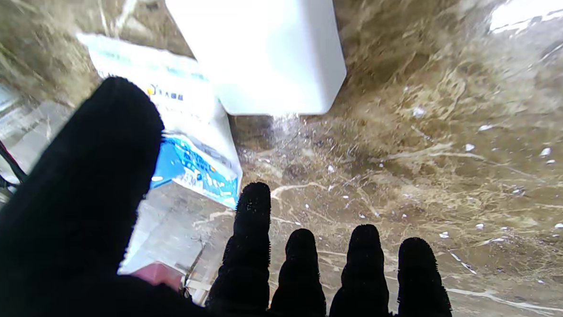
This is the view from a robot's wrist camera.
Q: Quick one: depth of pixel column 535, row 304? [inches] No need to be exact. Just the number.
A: 9
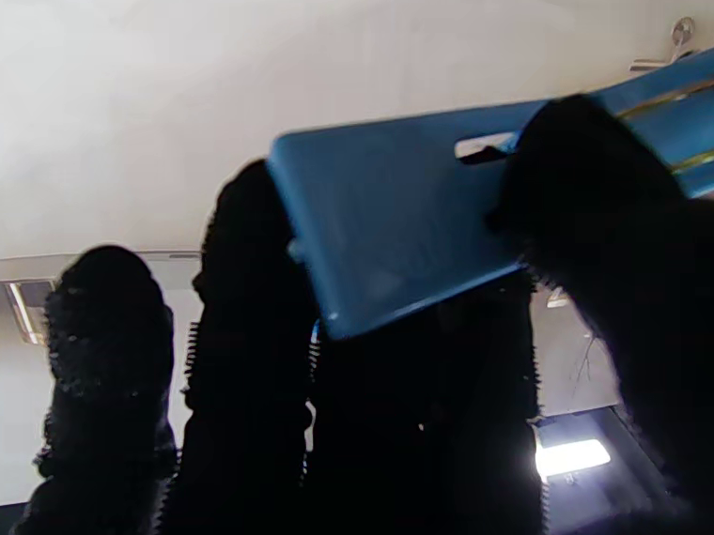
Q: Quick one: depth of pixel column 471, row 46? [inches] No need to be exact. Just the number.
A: 23
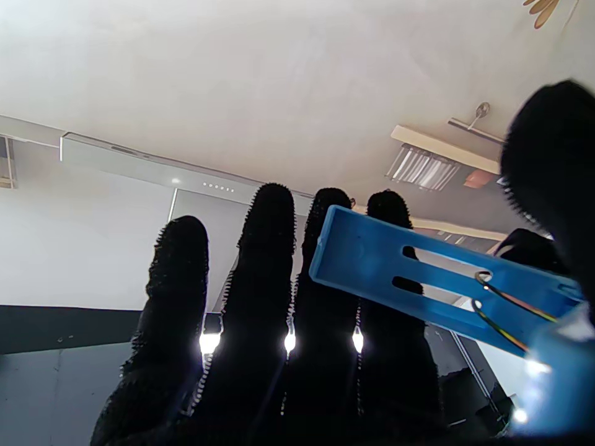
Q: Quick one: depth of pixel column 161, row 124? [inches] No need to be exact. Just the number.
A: 23
